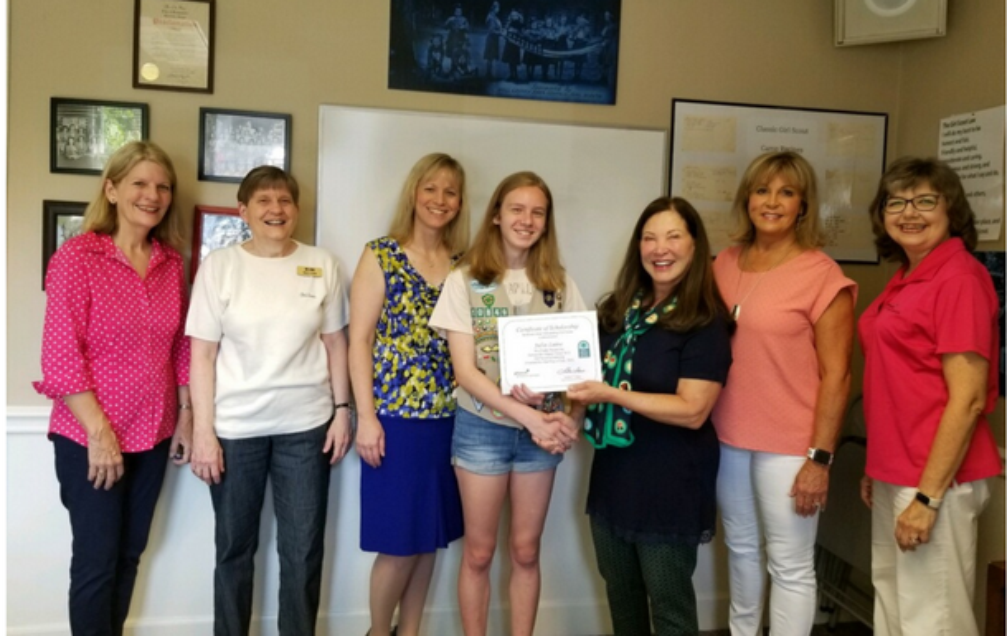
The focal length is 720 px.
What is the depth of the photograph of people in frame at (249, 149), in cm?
244.3
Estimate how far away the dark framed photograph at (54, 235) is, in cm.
236.5
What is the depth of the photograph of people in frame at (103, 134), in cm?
236.7
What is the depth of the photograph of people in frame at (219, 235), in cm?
243.0
